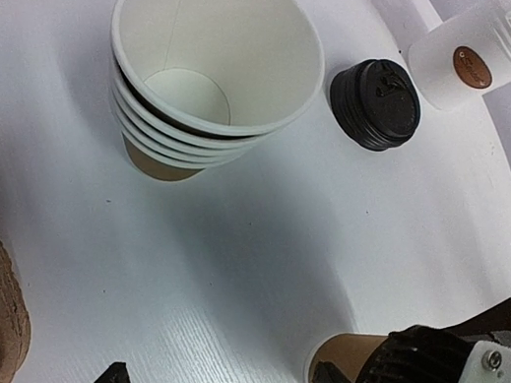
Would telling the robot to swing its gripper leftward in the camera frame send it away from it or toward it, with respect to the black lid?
away from it

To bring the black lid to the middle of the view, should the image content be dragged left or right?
left

